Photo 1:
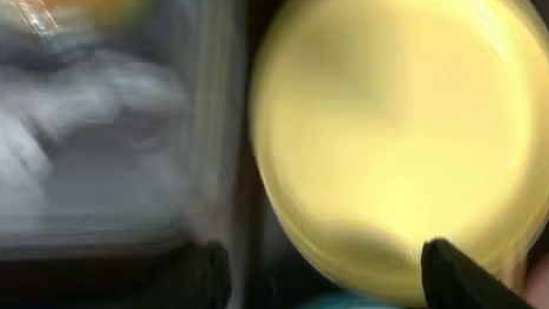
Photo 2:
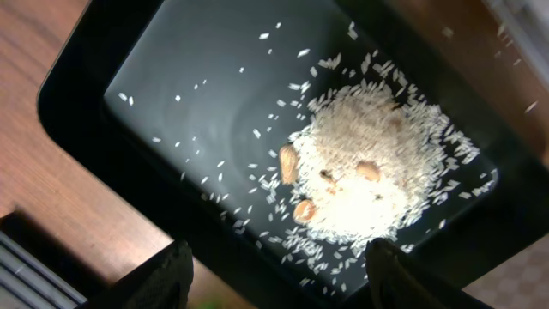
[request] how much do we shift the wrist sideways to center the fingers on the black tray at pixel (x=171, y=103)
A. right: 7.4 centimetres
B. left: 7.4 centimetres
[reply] B. left: 7.4 centimetres
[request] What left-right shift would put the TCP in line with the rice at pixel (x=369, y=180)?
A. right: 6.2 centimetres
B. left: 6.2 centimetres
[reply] A. right: 6.2 centimetres
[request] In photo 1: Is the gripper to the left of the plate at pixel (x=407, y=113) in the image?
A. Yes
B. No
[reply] A. Yes
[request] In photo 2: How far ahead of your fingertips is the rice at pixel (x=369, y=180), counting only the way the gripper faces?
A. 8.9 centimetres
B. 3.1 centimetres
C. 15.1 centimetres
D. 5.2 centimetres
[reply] A. 8.9 centimetres
